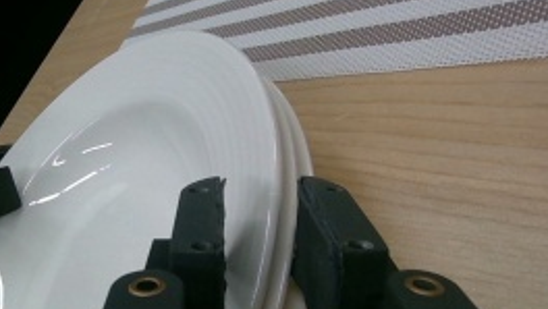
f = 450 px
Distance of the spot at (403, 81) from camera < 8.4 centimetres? nope
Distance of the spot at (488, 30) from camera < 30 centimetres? yep
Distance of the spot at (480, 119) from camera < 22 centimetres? yep
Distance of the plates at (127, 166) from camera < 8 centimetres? nope
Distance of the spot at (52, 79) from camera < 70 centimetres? yep
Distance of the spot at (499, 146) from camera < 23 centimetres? yep
